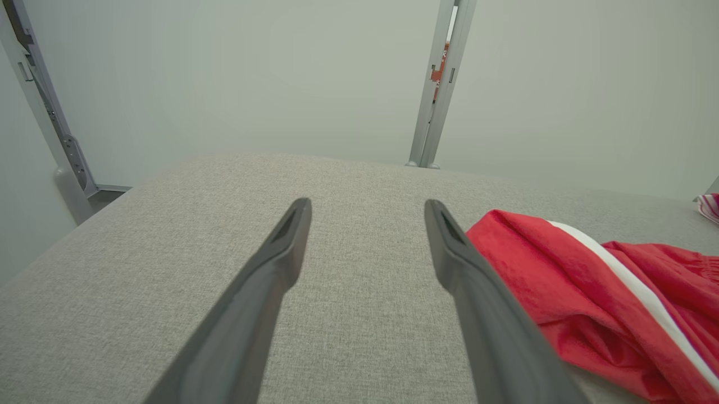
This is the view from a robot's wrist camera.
From the surface at 111,290 to the surface at 441,133 it is 28.7 in.
The distance from the camera to the surface at 111,290 is 8.4 in.
The surface at 590,276 lies at roughly 7.4 in from the camera.
